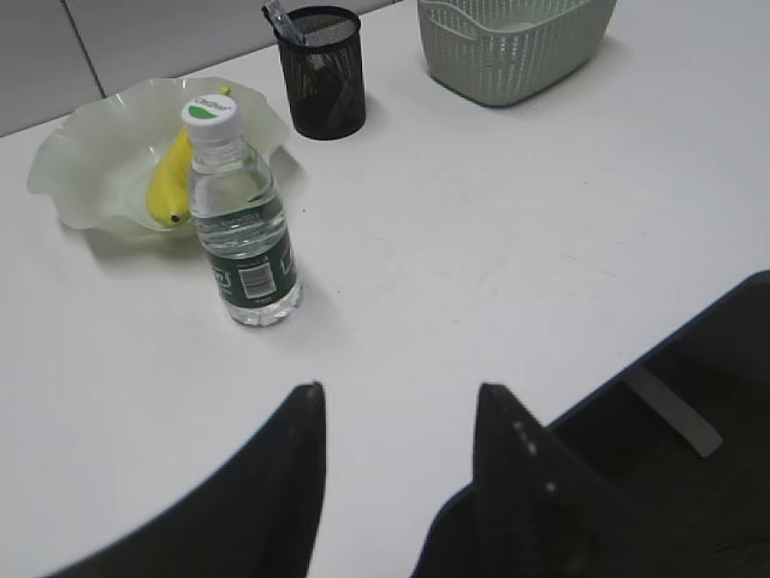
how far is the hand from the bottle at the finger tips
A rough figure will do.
26 cm

